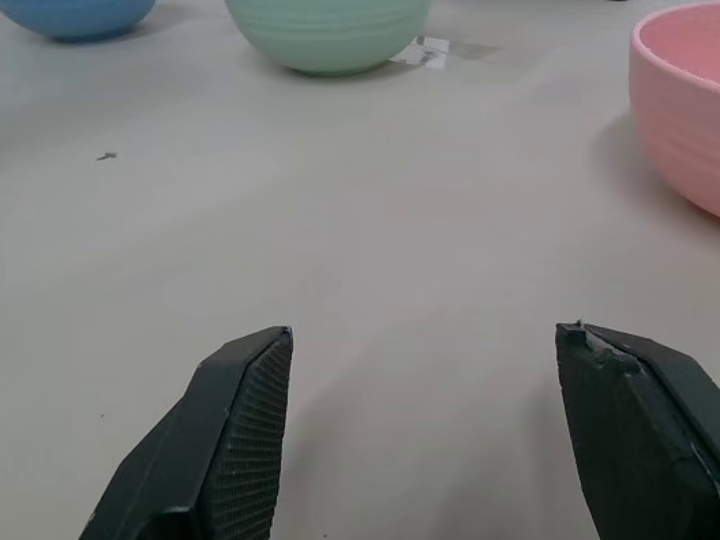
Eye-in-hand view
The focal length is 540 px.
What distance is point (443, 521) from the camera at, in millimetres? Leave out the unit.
112
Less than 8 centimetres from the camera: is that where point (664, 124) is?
No.
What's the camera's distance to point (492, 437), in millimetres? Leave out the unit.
125
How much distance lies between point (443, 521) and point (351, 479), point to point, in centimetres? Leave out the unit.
2.2
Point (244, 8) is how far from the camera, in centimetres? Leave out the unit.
28.8
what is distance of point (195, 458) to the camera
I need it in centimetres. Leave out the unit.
6.2
